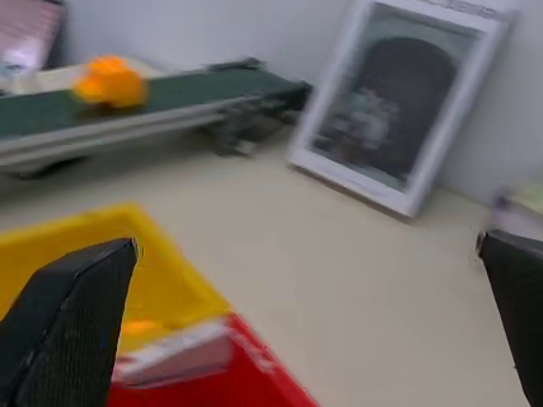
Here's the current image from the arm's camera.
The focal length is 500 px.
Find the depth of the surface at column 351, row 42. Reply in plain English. The surface at column 351, row 42 has a depth from the camera of 23.4 inches.
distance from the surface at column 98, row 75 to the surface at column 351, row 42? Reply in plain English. The straight-line distance between the surface at column 98, row 75 and the surface at column 351, row 42 is 11.5 inches.
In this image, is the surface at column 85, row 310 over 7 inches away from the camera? no
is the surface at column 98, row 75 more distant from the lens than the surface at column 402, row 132 no
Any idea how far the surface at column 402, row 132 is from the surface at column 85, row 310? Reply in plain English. Measured in 3D, the distance from the surface at column 402, row 132 to the surface at column 85, row 310 is 20.6 inches.
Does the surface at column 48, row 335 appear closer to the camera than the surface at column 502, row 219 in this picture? yes
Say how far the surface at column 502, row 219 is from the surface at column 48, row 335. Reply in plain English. Going straight from the surface at column 502, row 219 to the surface at column 48, row 335 covers 17.9 inches.
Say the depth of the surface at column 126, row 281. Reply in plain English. In this image, the depth of the surface at column 126, row 281 is roughly 3.8 inches.
